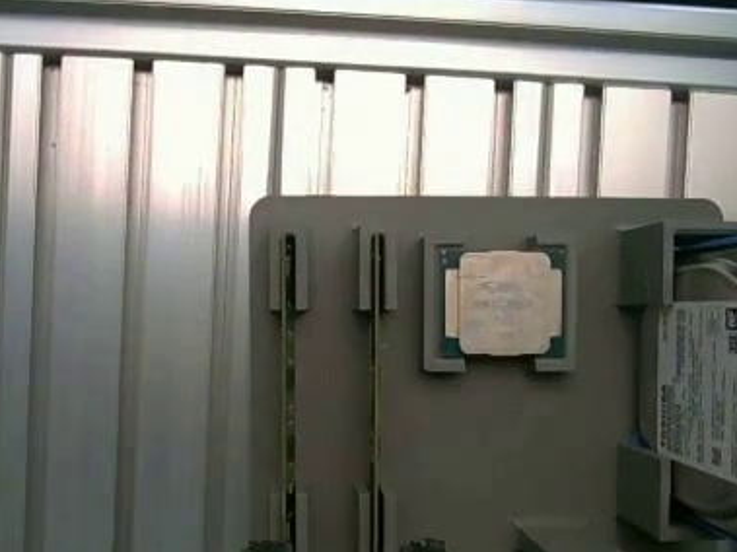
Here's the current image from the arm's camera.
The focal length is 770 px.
<question>Of the processor seen at (498, 300) and point (710, 385), which lies nearer to the camera?</question>
<answer>Point (710, 385)</answer>
